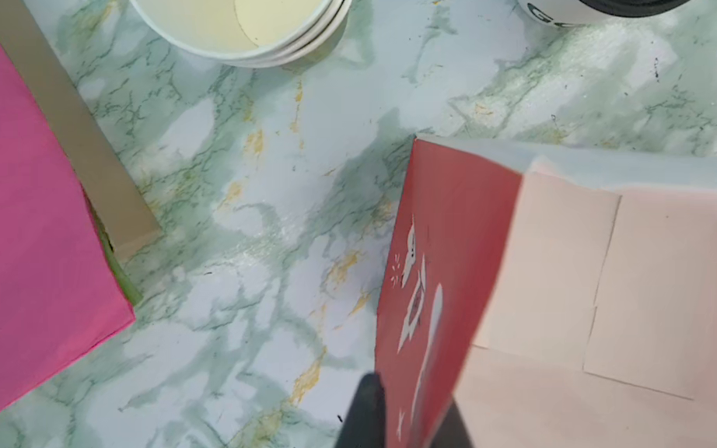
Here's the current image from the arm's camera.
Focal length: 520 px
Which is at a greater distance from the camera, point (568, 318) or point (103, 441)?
point (103, 441)

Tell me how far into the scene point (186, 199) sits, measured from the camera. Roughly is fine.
roughly 34 cm

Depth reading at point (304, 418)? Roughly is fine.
roughly 36 cm

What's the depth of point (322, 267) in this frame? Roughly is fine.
roughly 35 cm

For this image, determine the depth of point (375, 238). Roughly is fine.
roughly 34 cm

